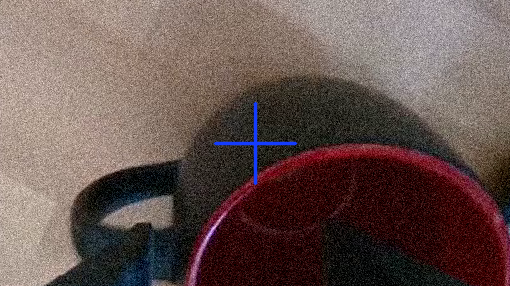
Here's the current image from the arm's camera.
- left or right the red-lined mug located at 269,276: Right.
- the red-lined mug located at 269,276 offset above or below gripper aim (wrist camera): 0.044 m down.
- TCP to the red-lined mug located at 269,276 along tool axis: 0.046 m.
